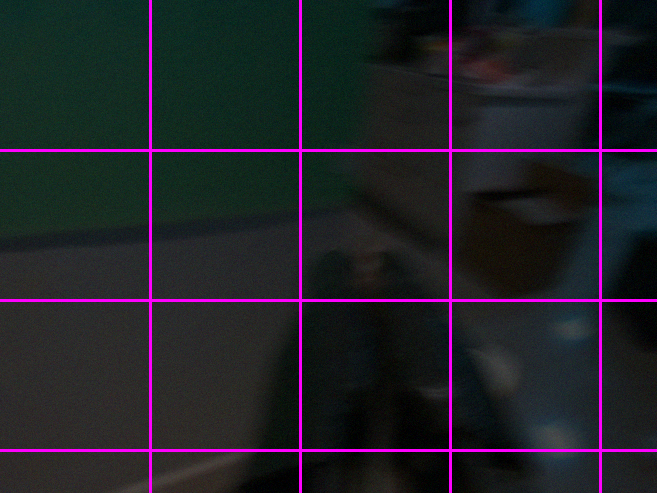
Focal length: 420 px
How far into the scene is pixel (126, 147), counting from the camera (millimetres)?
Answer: ~485 millimeters
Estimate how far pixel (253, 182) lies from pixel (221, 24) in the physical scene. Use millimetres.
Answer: ~196 millimeters
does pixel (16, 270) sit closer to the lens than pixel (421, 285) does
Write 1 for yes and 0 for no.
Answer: 0
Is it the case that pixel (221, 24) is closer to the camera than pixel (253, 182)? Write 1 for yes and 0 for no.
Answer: 1
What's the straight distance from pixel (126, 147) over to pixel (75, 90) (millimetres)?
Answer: ~76 millimeters
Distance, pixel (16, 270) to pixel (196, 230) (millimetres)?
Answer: ~215 millimeters
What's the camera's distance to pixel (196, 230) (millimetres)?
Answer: ~570 millimeters
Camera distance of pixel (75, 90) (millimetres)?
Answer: ~441 millimeters
